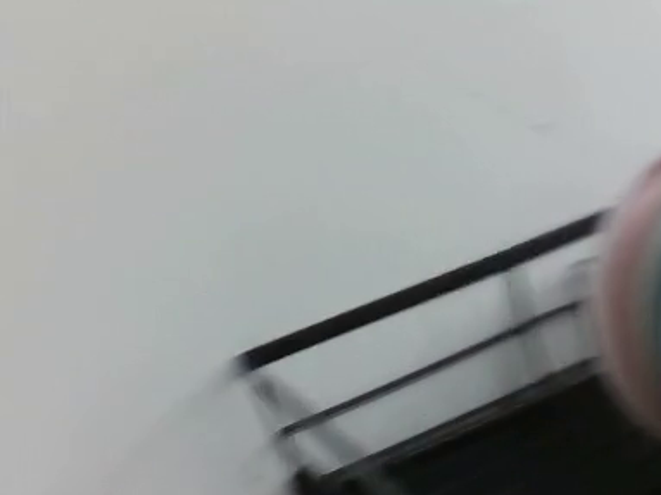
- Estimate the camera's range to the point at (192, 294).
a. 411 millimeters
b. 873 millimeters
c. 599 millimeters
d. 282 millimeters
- c
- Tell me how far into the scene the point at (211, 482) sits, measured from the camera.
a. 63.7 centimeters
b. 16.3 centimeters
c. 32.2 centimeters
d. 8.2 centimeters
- a
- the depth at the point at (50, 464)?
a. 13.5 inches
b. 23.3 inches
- b
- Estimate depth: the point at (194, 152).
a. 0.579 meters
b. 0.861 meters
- a
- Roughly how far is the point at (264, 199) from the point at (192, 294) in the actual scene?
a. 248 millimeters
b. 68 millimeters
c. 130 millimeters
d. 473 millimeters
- b
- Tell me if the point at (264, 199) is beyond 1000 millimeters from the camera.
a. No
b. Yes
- a
